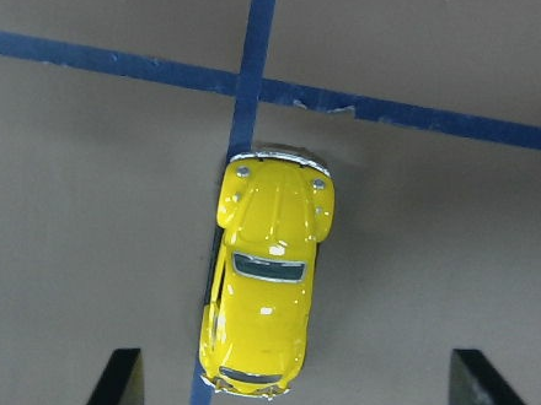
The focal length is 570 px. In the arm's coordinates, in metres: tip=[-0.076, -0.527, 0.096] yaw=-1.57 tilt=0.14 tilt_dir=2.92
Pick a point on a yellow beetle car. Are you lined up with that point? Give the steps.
Yellow beetle car: pixel (274, 216)
Where the gripper would land: (286, 275)
Error right in the picture ≈ -0.004 m
Error up in the picture ≈ 0.022 m
Picture right, in the arm's axes = (cos(yaw), sin(yaw)) = (cos(-1.57), sin(-1.57)) = (0.001, -1.000)
Picture up, in the arm's axes = (-sin(yaw), cos(yaw)) = (1.000, 0.001)
Move = error right × picture right + error up × picture up = -0.004 × (0.001, -1.000) + 0.022 × (1.000, 0.001) = (0.022, 0.004) m
New position = tip + move = (-0.076, -0.527) + (0.022, 0.004) = (-0.054, -0.523) m
Distance to move = √(0.022² + 0.004²) = 0.022 m
Lined up (within 0.02 m)? 0.022 ≥ 0.02, so no
